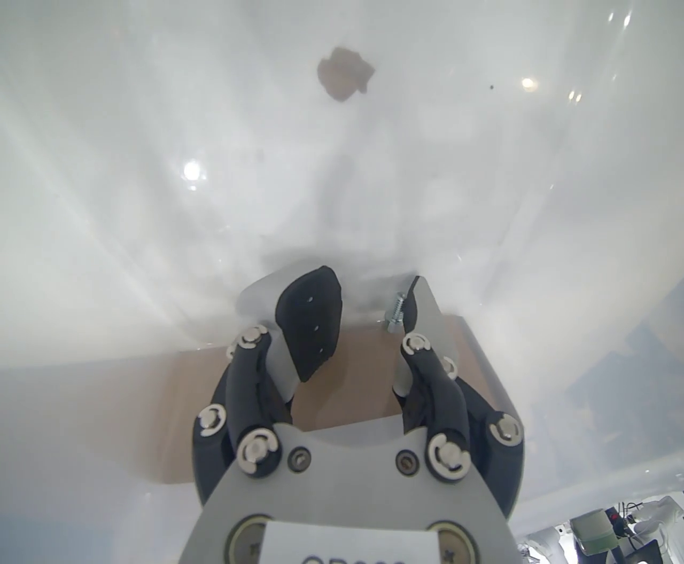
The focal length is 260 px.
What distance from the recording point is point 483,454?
64 millimetres

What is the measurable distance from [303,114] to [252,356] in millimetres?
75

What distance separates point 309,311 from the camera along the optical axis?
107mm

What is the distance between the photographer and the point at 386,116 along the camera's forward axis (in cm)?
7.1

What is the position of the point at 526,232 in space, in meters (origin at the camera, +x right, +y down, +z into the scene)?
(0.086, -0.024, 0.114)

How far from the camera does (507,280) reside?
138 millimetres

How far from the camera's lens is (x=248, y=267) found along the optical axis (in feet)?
0.334

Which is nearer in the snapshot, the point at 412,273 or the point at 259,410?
the point at 259,410

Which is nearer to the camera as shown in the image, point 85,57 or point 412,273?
point 85,57

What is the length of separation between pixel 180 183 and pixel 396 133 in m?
0.066

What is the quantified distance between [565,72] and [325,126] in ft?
0.241

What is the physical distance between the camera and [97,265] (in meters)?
0.089

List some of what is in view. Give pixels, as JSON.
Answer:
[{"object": "small silver bolt", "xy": [393, 313]}]

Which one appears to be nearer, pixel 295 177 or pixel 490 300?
pixel 295 177

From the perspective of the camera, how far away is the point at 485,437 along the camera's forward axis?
0.066 m

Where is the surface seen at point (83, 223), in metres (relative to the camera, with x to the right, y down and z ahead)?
(-0.083, -0.020, 0.078)

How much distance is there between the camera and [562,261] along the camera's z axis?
137 mm
